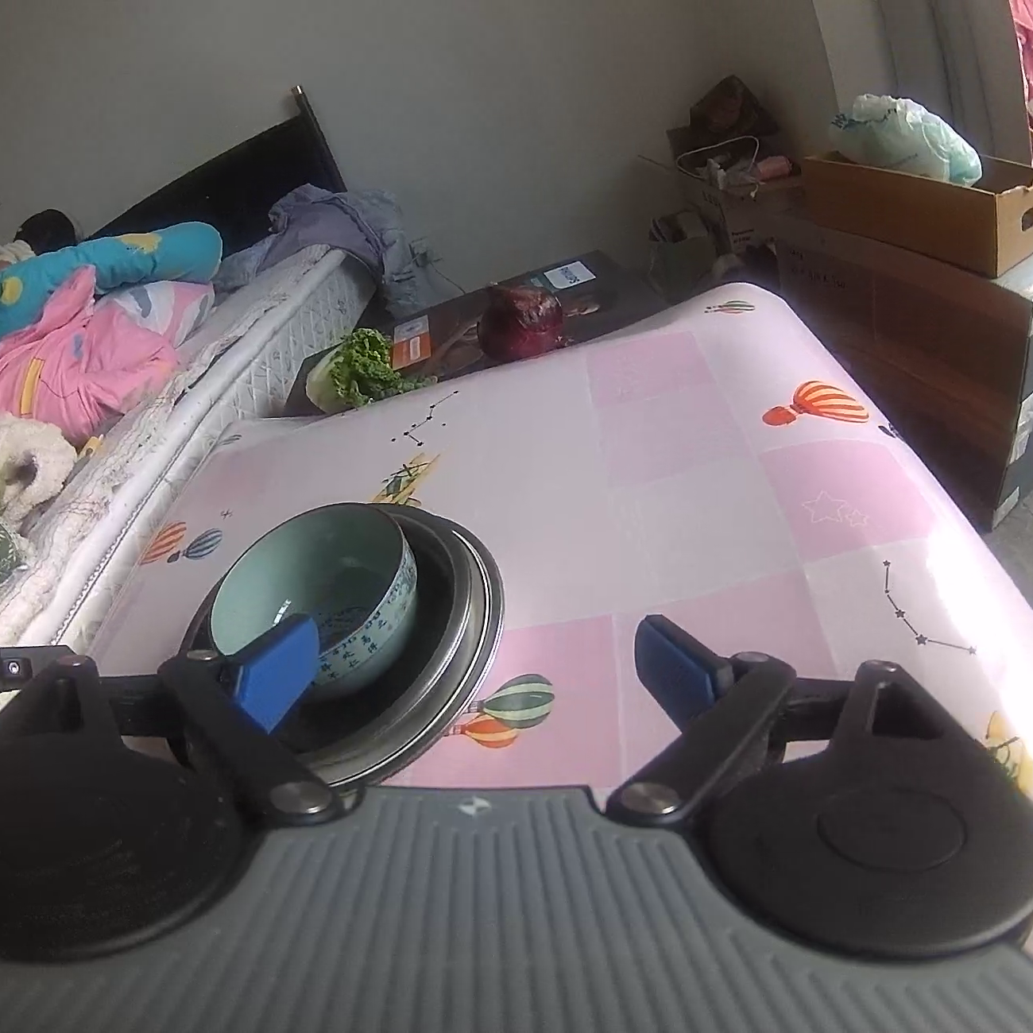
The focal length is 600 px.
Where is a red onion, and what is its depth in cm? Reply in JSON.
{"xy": [521, 324], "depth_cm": 64.3}
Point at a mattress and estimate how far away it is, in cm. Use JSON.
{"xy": [243, 357], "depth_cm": 97.0}
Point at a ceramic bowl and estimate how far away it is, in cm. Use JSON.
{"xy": [340, 564], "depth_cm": 32.7}
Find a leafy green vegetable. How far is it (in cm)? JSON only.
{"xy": [362, 374], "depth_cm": 69.0}
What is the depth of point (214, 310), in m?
1.346
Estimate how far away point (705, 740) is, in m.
0.067
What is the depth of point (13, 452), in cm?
66.5
